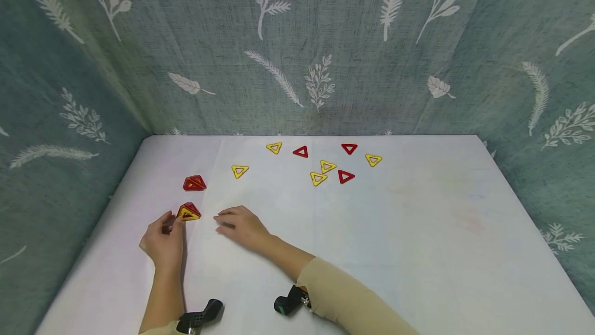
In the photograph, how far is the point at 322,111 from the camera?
0.609 m

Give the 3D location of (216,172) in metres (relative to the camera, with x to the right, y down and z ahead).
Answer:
(-0.235, 0.014, 0.596)

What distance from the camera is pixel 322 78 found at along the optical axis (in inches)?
21.17

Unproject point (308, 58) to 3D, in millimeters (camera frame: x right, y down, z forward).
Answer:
(9, -270, 503)

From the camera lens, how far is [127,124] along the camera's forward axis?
0.601 meters

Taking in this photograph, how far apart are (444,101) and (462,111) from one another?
75 millimetres

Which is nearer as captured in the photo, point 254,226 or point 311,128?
point 254,226

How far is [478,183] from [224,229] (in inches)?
24.72

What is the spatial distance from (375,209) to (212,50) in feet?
1.776

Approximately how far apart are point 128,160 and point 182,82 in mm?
280

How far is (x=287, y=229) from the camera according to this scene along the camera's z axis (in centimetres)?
49.9

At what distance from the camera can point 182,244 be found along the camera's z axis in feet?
1.522

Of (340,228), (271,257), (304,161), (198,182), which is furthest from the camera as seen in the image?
(304,161)

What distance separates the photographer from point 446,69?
53.1cm

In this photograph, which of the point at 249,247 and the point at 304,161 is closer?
the point at 249,247

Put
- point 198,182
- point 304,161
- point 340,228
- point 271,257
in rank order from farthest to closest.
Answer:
point 304,161, point 198,182, point 340,228, point 271,257

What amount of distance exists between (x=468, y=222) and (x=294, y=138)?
486mm

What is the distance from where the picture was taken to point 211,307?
15.37 inches

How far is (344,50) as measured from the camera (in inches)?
19.42

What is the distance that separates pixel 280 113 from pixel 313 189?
0.250m

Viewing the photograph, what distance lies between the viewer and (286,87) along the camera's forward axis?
56.2 centimetres

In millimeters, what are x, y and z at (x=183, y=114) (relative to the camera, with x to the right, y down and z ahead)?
(-338, -163, 626)

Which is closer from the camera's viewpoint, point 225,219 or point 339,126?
point 225,219
